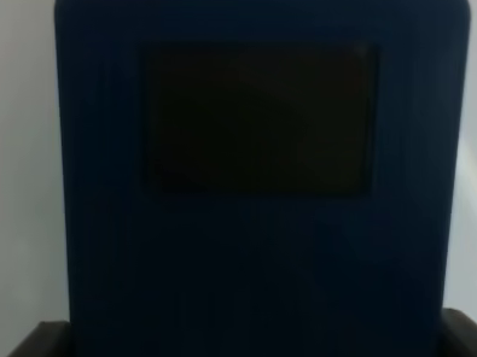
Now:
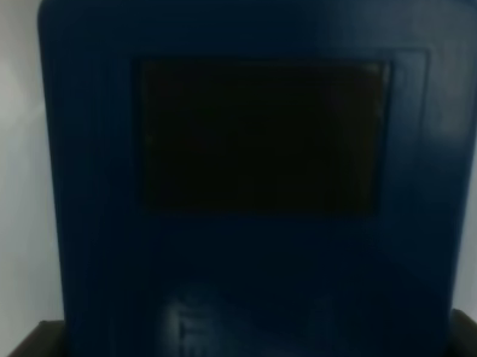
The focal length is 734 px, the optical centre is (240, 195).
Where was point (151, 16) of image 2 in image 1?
moved
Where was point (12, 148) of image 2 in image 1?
out of view
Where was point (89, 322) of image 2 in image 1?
moved
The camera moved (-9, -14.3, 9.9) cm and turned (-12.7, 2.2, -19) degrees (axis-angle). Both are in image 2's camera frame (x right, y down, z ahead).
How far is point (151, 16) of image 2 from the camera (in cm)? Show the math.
Same point in image 1: it moved, so can't triangulate
Depth ≈ 9.0 cm
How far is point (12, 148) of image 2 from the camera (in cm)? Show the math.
Same point in image 1: out of view, so can't triangulate
Depth ≈ 13.0 cm
